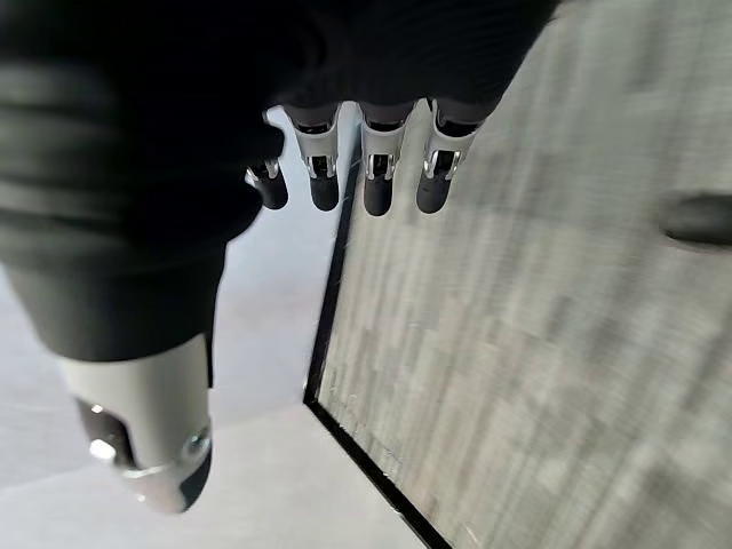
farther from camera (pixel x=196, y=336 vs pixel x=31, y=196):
Pixel x=196, y=336.
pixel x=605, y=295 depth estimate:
59 cm.
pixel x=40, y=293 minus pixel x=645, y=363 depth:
-49 cm.
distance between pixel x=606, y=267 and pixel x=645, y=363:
16 cm.
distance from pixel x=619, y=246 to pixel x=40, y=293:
70 cm.
